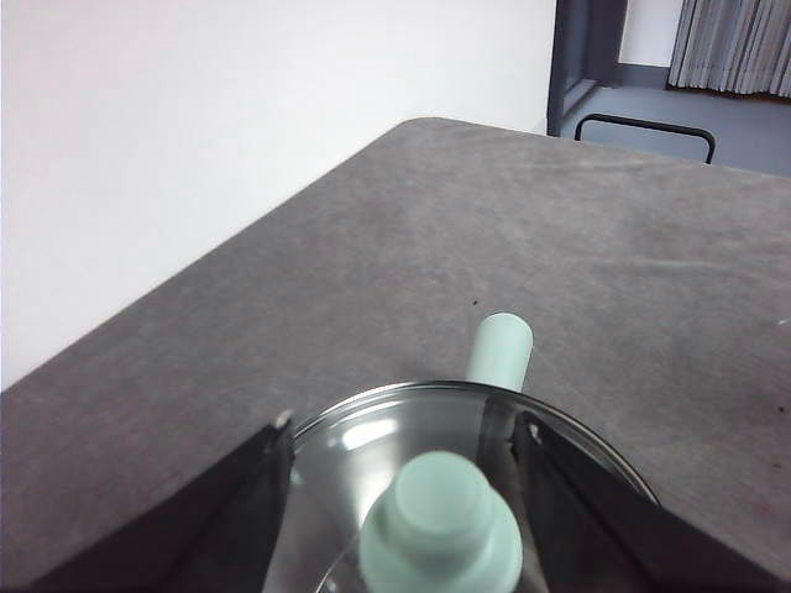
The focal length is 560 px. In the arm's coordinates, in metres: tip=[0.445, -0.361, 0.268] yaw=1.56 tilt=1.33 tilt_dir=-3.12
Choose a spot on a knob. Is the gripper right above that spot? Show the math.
Knob: pixel (441, 520)
Going straight down, the gripper lands at: (435, 578)
Gap right in the picture: about 0.004 m
Gap up in the picture: about 0.010 m
Picture right, in the arm's axes = (cos(yaw), sin(yaw)) = (cos(1.56), sin(1.56)) = (0.011, 1.000)
Picture up, in the arm's axes = (-sin(yaw), cos(yaw)) = (-1.000, 0.011)
Move = gap right * picture right + gap up * picture up = 0.004 * (0.011, 1.000) + 0.010 * (-1.000, 0.011) = (-0.010, 0.004) m
Target = tip + move = (0.445, -0.361) + (-0.010, 0.004) = (0.435, -0.357) m
Length of the move = sqrt((-0.010)^2 + 0.004^2) = 0.011 m
Lined up (within 0.02 m)? 0.011 < 0.02, so yes
